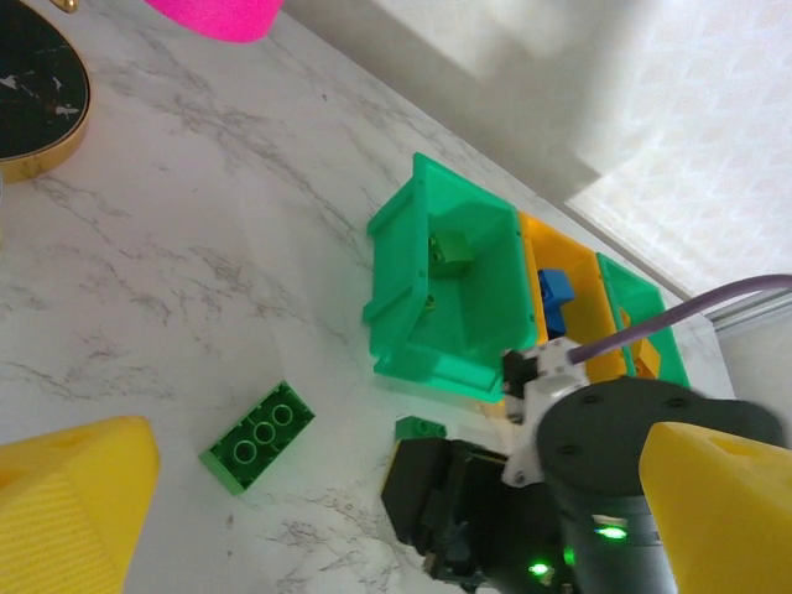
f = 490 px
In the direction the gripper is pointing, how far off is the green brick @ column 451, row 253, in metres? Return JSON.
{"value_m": 0.340}
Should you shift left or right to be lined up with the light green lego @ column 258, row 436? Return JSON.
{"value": "left"}
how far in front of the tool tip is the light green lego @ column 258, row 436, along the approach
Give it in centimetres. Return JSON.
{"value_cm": 14.0}
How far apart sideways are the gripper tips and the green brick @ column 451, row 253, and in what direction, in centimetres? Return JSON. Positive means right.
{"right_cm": 4.5}
